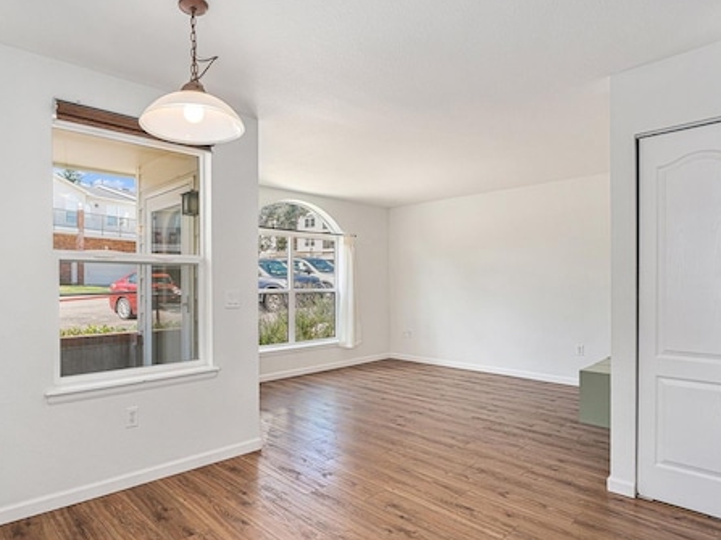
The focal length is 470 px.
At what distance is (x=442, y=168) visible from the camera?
5.37 metres

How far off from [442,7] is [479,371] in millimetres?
5432

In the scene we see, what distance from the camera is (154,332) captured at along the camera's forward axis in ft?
10.0

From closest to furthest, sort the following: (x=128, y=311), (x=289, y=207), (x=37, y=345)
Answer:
(x=37, y=345) → (x=128, y=311) → (x=289, y=207)

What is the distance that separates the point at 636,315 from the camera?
3.02m

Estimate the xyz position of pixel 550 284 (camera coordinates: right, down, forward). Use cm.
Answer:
(237, 19, 634)

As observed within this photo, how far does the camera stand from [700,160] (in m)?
2.87

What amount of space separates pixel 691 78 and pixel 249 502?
345cm

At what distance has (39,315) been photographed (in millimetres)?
2405

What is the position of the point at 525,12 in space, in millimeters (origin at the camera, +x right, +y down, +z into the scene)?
(758, -1216, 2379)

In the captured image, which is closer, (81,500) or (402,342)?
(81,500)

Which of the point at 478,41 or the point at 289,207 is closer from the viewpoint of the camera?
the point at 478,41

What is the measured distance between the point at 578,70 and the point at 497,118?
818mm

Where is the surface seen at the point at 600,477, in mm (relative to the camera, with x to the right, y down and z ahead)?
(1541, 1362, 3266)

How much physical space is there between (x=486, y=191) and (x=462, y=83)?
3744 mm

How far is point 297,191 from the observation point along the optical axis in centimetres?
640

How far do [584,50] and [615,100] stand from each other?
487 millimetres

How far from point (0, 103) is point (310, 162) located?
2954 millimetres

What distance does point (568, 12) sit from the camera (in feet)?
7.91

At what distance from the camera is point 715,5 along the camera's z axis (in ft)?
8.04

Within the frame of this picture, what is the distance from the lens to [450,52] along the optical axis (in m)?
2.73

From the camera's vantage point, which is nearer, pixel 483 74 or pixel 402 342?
pixel 483 74

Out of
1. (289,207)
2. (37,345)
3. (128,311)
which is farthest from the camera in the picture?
(289,207)
